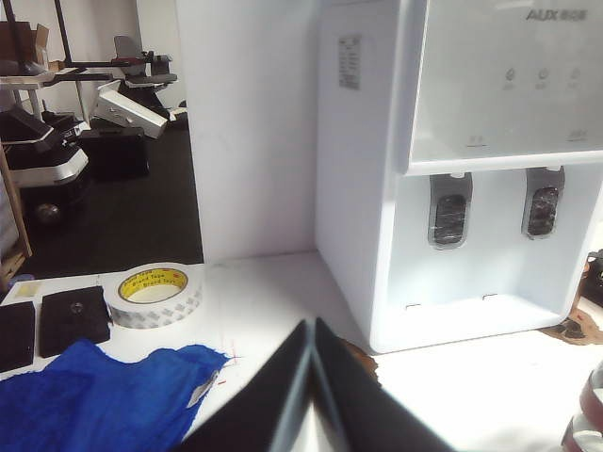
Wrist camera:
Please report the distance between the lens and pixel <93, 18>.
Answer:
Roughly 371.6 cm
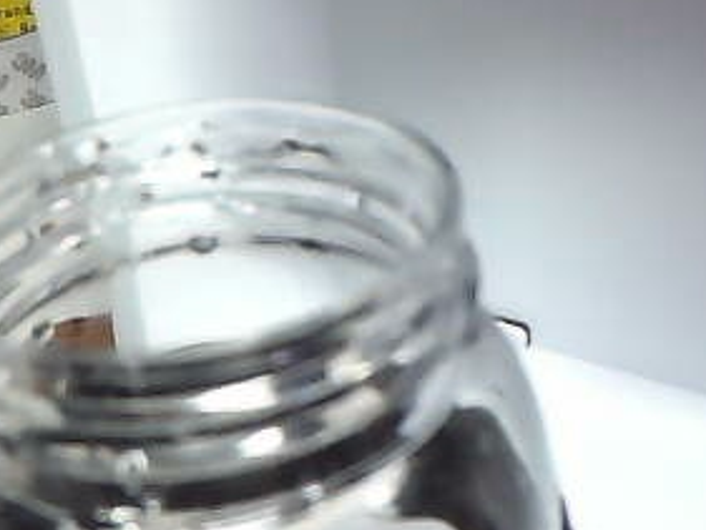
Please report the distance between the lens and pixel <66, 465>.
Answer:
Roughly 8.4 cm
